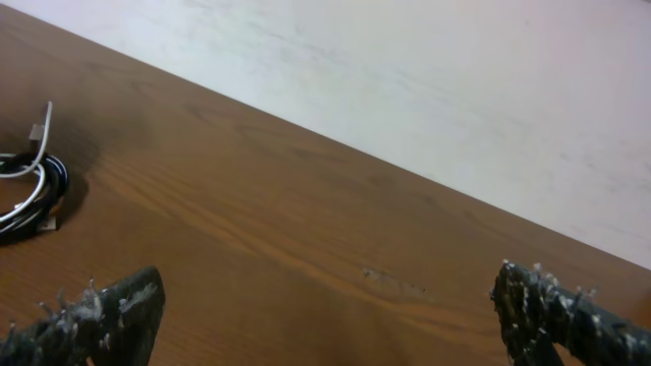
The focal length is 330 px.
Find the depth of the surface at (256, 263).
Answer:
Approximately 31.6 cm.
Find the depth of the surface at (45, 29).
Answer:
Approximately 62.2 cm.
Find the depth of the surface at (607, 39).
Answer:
Approximately 45.7 cm.
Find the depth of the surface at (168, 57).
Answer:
Approximately 62.7 cm.
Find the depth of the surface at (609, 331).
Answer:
Approximately 5.9 cm.
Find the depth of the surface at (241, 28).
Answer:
Approximately 56.9 cm.
